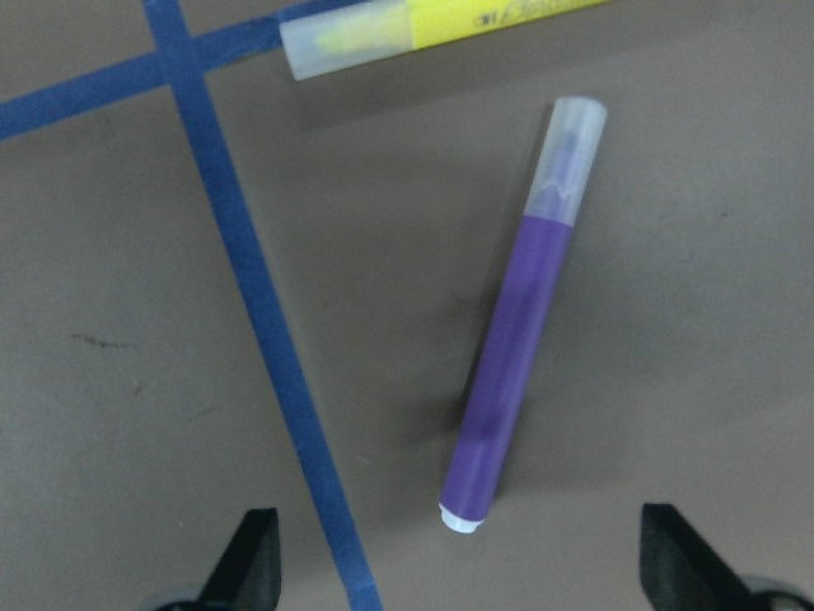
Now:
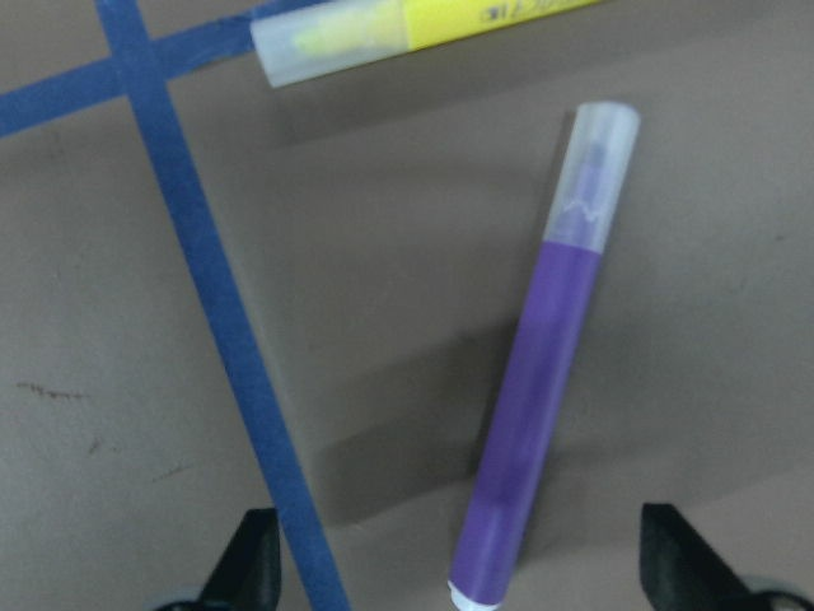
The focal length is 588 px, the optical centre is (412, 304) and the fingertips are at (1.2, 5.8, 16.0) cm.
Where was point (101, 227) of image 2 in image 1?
[146, 199]
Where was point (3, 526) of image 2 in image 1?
[58, 458]
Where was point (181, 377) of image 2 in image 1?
[213, 330]
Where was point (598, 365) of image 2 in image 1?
[568, 322]
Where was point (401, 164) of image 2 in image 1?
[405, 147]
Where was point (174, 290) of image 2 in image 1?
[209, 255]
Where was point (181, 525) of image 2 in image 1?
[212, 457]
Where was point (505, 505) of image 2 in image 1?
[488, 438]
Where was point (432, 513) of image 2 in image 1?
[425, 448]
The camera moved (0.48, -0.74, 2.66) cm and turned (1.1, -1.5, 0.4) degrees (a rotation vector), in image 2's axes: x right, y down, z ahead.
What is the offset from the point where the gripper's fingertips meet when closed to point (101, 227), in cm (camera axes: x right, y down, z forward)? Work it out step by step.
Match in image 1: (146, 199)
Lens distortion: small
Corrected for the turn = (146, 199) rotated by (-1.1, 1.5, -0.4) degrees = (164, 214)
Parallax in x = 164 − 101 = 63 px
Pixels from centre = 164 − 412 = -248 px
Depth = (focal length × move right − pixels from centre × move ahead) / parallax = (588 × 0.48 − (-248) × 2.66) / 63 = (282.24 − (-659.68)) / 63 = 941.92 / 63 = 15.0 cm
Right of the camera = (x − centre x) × depth / focal length = (101 − 412) × 15.0 / 588 = -7.9 cm
Down from the camera = (y − centre y) × depth / focal length = (227 − 304) × 15.0 / 588 = -2.0 cm
From the fingertips = (right, down, depth) − fingertips = (-7.9, -2.0, 15.0) − (1.2, 5.8, 16.0) = (-9.1, -7.8, -1.0) cm
Between the fingers? no
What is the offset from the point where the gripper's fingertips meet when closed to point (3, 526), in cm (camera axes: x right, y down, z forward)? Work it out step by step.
Match in image 1: (58, 458)
Lens distortion: small
Corrected for the turn = (58, 458) rotated by (-1.1, 1.5, -0.4) degrees = (78, 470)
Parallax in x = 78 − 3 = 75 px
Pixels from centre = 78 − 412 = -334 px
Depth = (focal length × move right − pixels from centre × move ahead) / parallax = (588 × 0.48 − (-334) × 2.66) / 75 = (282.24 − (-888.44)) / 75 = 1170.68 / 75 = 15.6 cm
Right of the camera = (x − centre x) × depth / focal length = (3 − 412) × 15.6 / 588 = -10.9 cm
Down from the camera = (y − centre y) × depth / focal length = (526 − 304) × 15.6 / 588 = 5.9 cm
From the fingertips = (right, down, depth) − fingertips = (-10.9, 5.9, 15.6) − (1.2, 5.8, 16.0) = (-12.1, 0.1, -0.4) cm
Between the fingers? no
